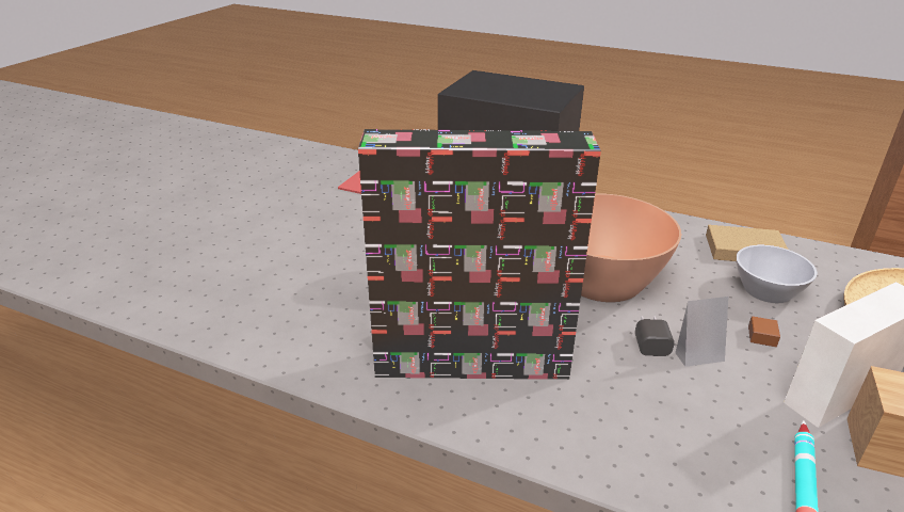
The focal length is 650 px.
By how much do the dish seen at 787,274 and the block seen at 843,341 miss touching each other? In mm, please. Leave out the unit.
85
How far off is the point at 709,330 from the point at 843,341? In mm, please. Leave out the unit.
122
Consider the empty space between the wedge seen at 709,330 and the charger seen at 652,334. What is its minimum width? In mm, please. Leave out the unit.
5
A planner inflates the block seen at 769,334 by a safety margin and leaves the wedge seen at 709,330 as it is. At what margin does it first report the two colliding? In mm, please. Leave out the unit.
40
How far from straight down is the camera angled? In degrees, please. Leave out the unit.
58
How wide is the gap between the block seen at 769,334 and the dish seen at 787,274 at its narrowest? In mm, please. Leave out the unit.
41
